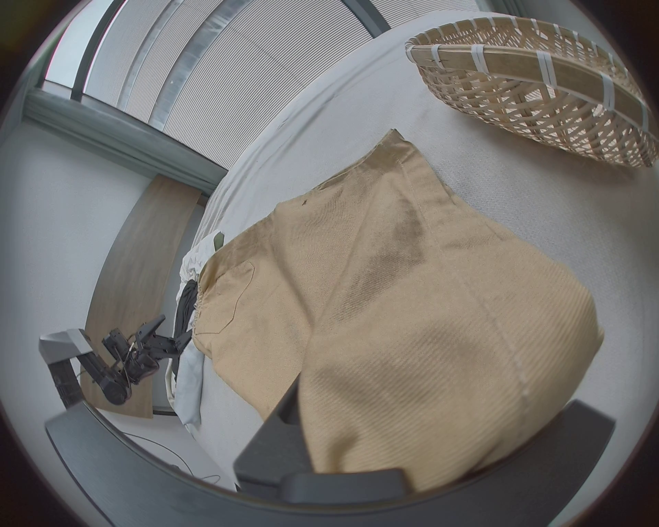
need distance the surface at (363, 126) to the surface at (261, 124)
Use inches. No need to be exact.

around 44 in

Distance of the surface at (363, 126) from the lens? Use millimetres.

around 215 mm

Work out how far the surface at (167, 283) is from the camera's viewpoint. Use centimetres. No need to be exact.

around 79 cm

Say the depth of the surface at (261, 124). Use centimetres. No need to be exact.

around 93 cm

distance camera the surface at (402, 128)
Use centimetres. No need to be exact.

around 17 cm

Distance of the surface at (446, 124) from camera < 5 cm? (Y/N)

N

